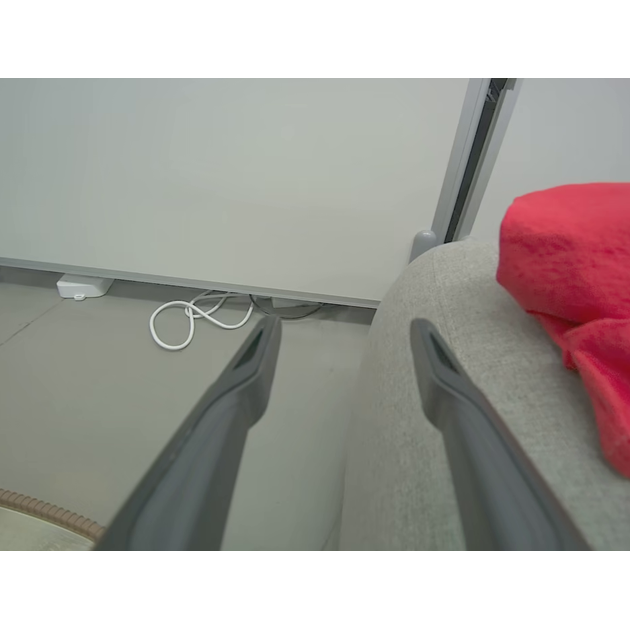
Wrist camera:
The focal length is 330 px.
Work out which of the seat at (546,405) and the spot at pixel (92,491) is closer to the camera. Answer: The seat at (546,405)
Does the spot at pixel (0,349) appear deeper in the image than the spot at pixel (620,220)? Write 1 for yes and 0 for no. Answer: 1
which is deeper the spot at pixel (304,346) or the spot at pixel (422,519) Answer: The spot at pixel (304,346)
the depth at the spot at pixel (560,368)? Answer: 0.139 metres
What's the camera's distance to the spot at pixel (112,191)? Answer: 0.613 metres
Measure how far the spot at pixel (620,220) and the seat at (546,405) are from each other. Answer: 0.083 metres
